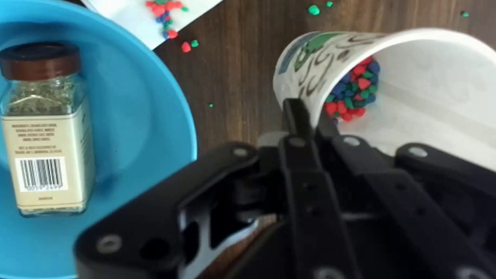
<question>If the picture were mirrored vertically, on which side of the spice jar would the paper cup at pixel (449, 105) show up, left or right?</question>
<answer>right</answer>
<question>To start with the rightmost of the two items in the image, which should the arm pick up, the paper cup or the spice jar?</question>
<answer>the paper cup</answer>
